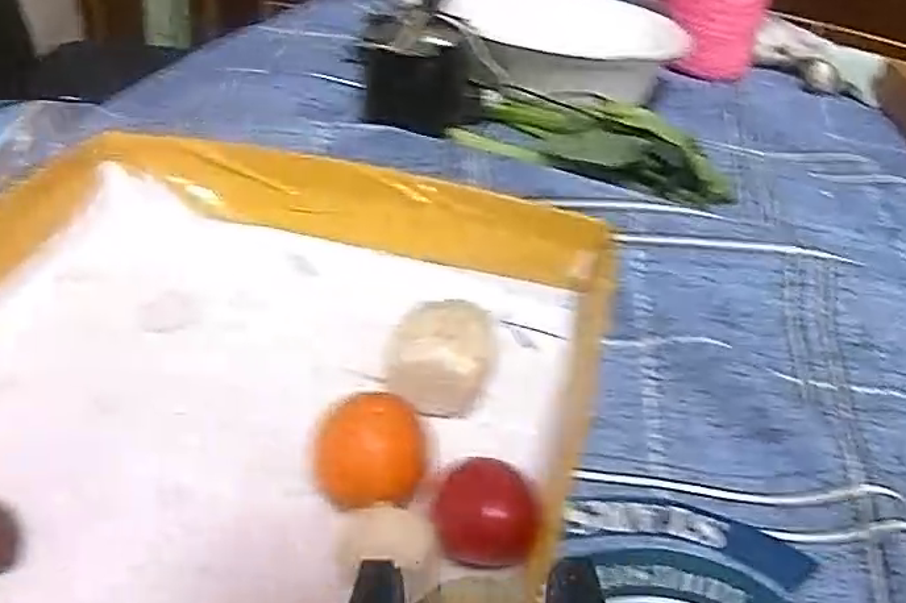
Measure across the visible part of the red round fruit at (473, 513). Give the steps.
True size: about 2.9 cm
Opposite edges: (429, 513), (541, 513)
Size in the image = 541 - 429 = 112 px
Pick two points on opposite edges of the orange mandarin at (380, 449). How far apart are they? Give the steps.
True size: about 3.2 cm
Opposite edges: (311, 458), (428, 443)
Size in the image = sqrt((428 - 311)^2 + (458 - 443)^2) = 118 px
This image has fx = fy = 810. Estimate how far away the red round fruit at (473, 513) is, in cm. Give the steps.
Depth = focal length * true size / size in the image = 810 * 2.9 / 112 = 21.0 cm
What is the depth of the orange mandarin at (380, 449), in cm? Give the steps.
Depth = focal length * true size / size in the image = 810 * 3.2 / 118 = 22.0 cm
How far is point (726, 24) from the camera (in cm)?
51.6
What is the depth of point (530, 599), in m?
0.11
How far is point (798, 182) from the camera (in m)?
0.43
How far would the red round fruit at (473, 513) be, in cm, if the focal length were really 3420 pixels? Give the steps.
Depth = focal length * true size / size in the image = 3420 * 2.9 / 112 = 88.6 cm
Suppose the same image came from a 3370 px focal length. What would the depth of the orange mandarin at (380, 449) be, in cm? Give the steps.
Depth = focal length * true size / size in the image = 3370 * 3.2 / 118 = 91.4 cm
